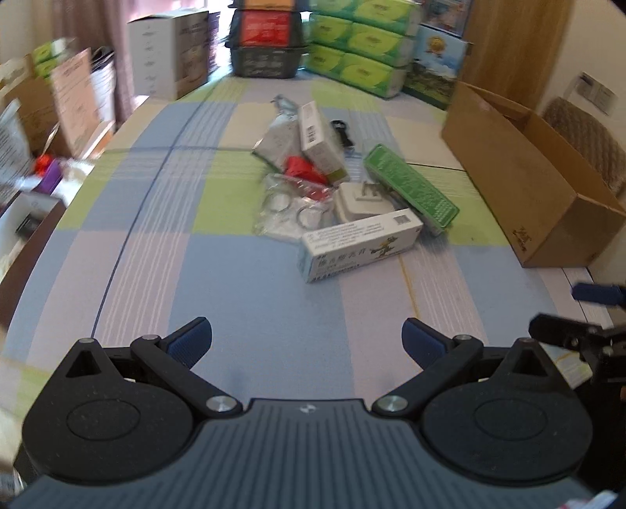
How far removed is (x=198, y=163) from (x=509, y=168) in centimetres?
43.8

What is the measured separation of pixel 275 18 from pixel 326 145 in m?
0.43

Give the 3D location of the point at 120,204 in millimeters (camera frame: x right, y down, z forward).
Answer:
(-229, -55, 303)

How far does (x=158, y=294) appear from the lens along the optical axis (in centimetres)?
23.5

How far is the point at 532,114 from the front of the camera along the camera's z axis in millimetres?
445

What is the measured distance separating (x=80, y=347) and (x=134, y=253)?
0.708 ft

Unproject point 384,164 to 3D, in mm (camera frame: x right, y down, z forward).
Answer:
(83, -91, 299)

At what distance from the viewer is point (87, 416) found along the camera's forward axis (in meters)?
0.04

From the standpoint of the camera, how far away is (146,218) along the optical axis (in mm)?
293

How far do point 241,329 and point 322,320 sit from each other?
68 mm

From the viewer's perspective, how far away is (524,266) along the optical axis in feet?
1.03

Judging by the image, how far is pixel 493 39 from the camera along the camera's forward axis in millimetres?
597

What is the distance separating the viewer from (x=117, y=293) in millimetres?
227

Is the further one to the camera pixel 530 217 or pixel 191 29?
pixel 191 29

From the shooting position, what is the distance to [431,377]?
6.9 centimetres

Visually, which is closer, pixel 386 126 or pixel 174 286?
pixel 174 286

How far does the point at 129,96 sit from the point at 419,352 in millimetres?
1811

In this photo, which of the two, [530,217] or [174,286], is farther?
[530,217]

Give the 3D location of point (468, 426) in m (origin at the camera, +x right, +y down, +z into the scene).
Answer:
(0.034, 0.038, 0.047)

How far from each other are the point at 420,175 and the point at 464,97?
11.38 inches

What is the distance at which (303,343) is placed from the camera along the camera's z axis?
225 mm

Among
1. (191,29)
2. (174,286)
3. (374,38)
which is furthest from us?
(374,38)

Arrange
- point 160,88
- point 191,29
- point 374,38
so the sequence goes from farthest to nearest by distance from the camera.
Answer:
point 374,38 > point 160,88 > point 191,29
